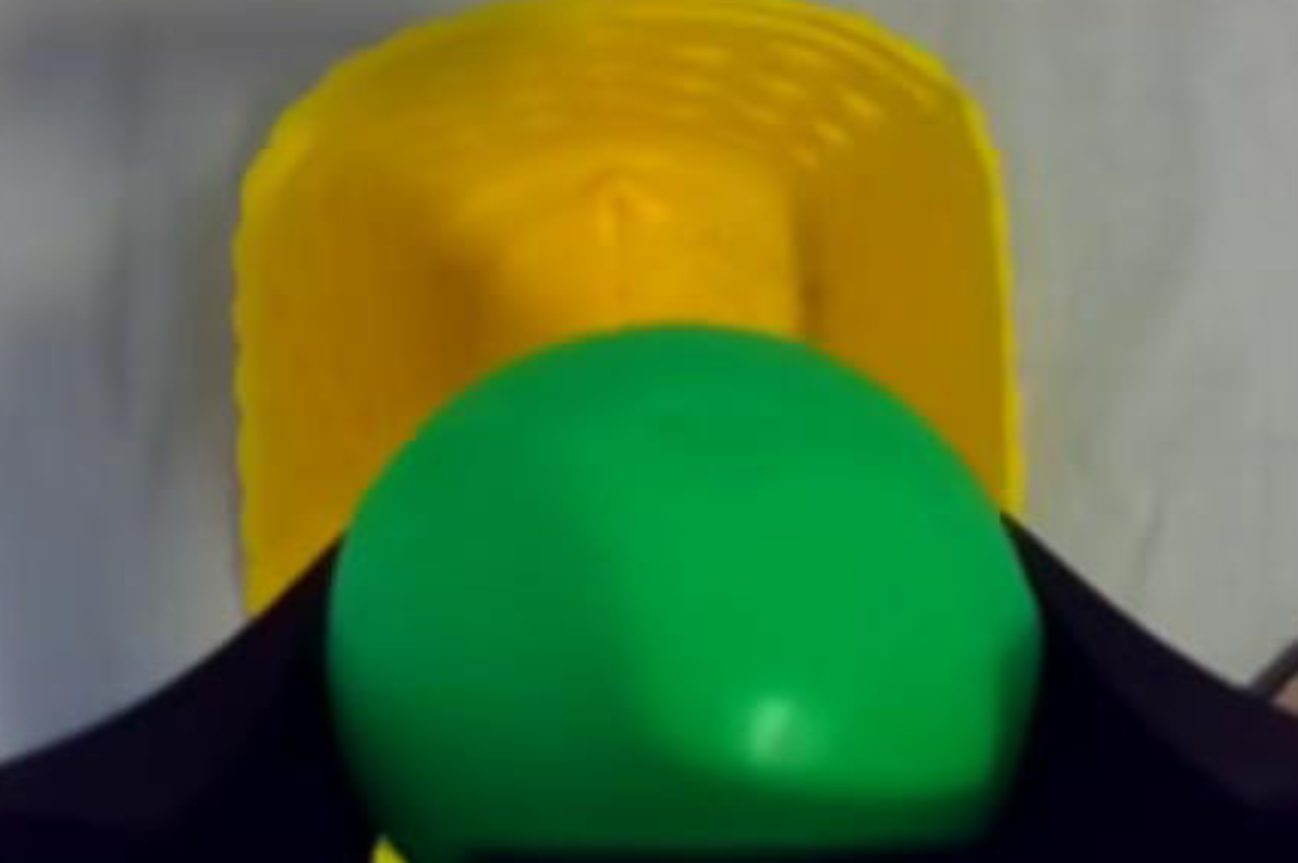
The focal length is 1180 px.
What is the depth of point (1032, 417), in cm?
39.4
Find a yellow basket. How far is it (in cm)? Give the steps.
Position in the image: (293, 369)
Edge pixels: (235, 325), (1003, 220)
Span in the image = √((1003 - 235)² + (325 - 220)²) = 775 px
Physical span ≈ 19.0 cm
Distance = focal length · physical span / span in the image = 1180 · 19.0 / 775 = 28.9 cm
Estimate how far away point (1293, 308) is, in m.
0.396
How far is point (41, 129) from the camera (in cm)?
39.0
